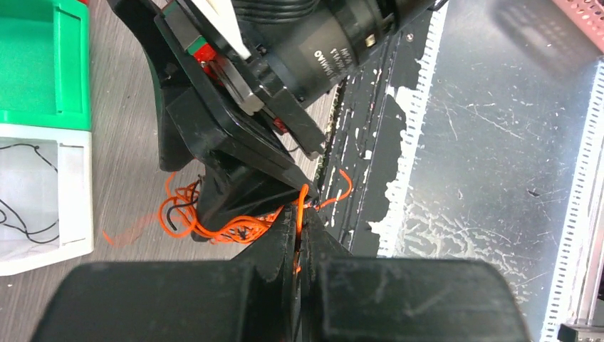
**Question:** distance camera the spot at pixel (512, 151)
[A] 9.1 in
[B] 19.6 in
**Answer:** B

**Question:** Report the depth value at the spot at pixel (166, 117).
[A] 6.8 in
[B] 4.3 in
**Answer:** A

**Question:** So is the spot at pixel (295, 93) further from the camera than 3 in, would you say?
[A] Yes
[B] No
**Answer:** A

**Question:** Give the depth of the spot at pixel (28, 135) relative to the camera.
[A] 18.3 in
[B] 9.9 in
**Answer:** B

